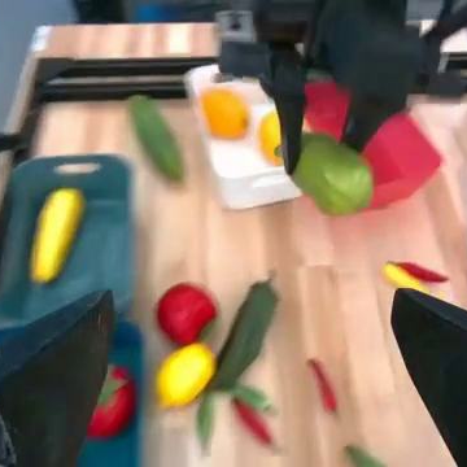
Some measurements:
the cucumber near (x=157, y=142) width (real) (inches) ... 1.8
true width of the red fruit near (x=187, y=310) (inches) ... 2.2
farther item, the red fruit near (x=187, y=310) vs the cucumber near (x=157, y=142) ... cucumber
